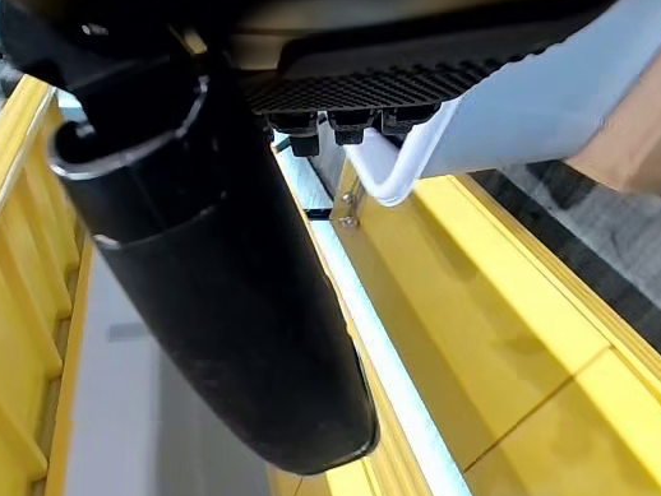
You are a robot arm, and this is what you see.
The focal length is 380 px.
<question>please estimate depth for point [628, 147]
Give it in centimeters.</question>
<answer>51.9 centimeters.</answer>
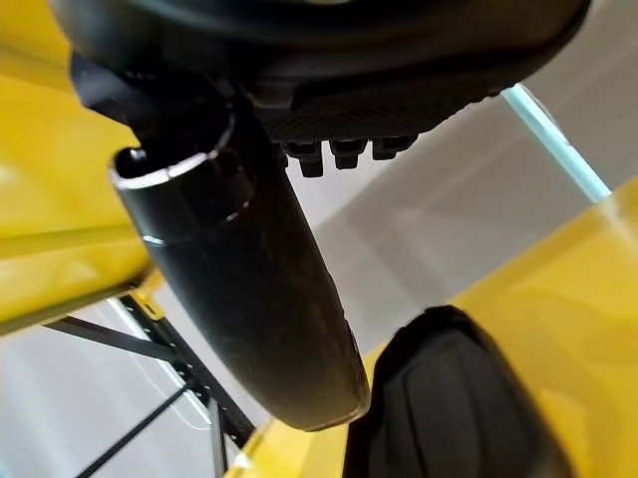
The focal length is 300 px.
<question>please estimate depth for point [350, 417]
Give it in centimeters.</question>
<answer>8.2 centimeters.</answer>
